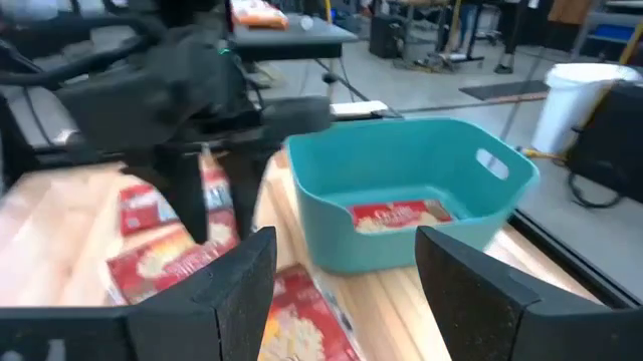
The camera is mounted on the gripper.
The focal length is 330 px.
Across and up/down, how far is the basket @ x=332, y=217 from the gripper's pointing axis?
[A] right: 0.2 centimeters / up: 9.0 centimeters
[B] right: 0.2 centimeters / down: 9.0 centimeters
[B]
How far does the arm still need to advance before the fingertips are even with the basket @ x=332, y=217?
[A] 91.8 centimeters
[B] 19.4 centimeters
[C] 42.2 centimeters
[B]
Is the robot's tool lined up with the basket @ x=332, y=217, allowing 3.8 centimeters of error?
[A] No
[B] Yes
[A]
